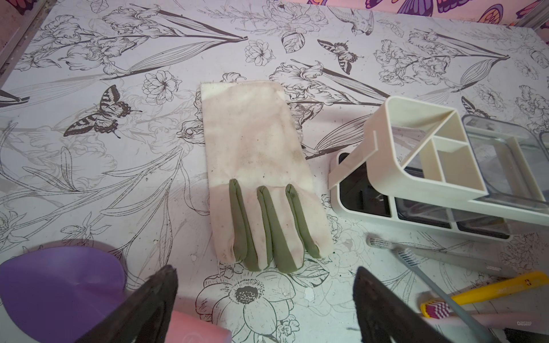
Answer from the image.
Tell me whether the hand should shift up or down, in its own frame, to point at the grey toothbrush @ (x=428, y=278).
You'd move down.
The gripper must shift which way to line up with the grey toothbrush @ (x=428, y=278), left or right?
Going by the photo, right.
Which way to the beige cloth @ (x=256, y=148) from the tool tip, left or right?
Left!
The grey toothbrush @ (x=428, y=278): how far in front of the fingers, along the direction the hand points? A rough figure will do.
Approx. 3 in.
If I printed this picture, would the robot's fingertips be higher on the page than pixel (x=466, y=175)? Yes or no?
No.
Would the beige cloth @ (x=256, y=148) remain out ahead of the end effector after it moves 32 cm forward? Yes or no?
No.
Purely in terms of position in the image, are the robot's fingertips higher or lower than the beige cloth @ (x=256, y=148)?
In the image, the robot's fingertips appear lower than the beige cloth @ (x=256, y=148).
